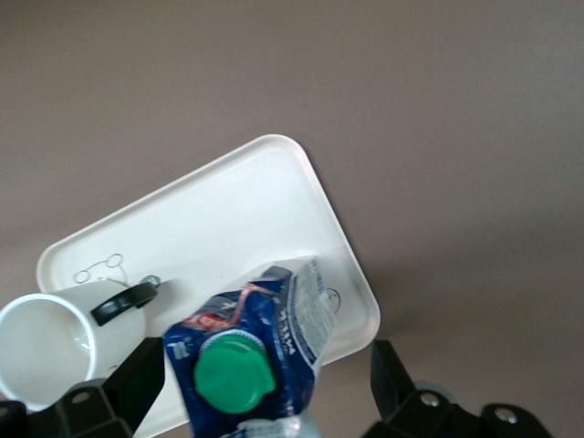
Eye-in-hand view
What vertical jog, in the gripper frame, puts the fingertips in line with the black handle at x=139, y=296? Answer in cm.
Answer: Down: 2.4 cm.
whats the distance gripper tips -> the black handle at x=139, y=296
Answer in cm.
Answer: 19.3 cm.
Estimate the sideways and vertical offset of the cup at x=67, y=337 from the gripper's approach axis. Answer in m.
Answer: Left: 0.222 m / down: 0.084 m.
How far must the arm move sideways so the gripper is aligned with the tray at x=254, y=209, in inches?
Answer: Left: 1.1 in.
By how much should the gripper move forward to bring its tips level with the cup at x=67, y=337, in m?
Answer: 0.193 m.
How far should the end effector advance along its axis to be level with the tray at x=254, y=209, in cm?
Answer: 19.1 cm.
